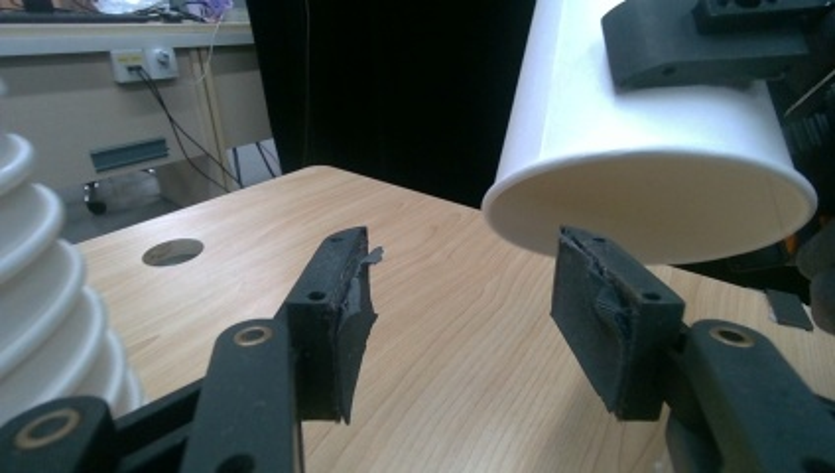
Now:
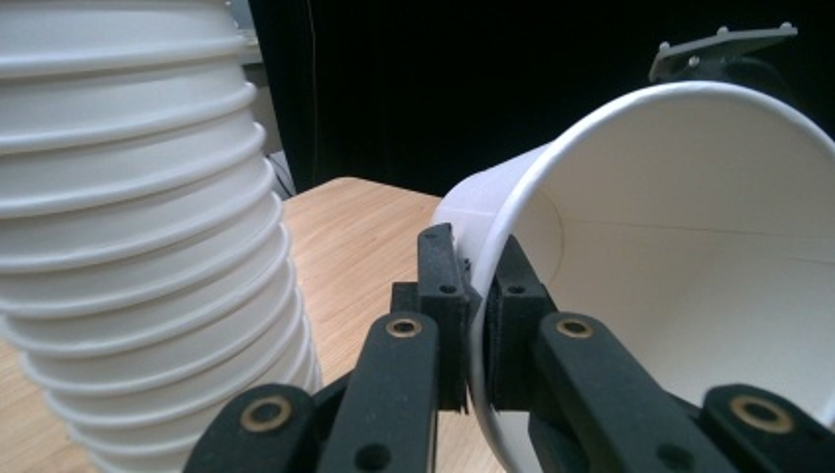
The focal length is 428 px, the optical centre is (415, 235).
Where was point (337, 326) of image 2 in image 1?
hidden
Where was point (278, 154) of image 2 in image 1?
[269, 141]
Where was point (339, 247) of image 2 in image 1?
[296, 245]
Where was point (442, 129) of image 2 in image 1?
[439, 123]
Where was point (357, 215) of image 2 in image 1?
[324, 209]
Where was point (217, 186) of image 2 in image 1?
out of view
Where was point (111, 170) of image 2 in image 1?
out of view
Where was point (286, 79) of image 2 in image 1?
[277, 63]
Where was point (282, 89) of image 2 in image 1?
[272, 73]
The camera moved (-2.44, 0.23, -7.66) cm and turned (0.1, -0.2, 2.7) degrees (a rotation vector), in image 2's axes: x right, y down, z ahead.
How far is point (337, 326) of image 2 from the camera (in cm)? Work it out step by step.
In image 1: hidden, so can't triangulate
Depth by eye ≈ 35.2 cm
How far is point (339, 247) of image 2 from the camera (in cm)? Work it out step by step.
In image 1: (296, 245)
Lens distortion: small
Without the rotation = (296, 245) rotated by (-0.1, 0.2, -2.7) degrees = (298, 251)
Parallax in x = 298 − 339 = -41 px
Pixels from centre = 298 − 415 = -117 px
Depth = (focal length × move right − pixels from centre × move ahead) ÷ parallax = (428 × (-2.44) − (-117) × (-7.66)) ÷ (-41) = (-1044.32 − 896.22) ÷ (-41) = -1940.54 ÷ (-41) = 47.3 cm
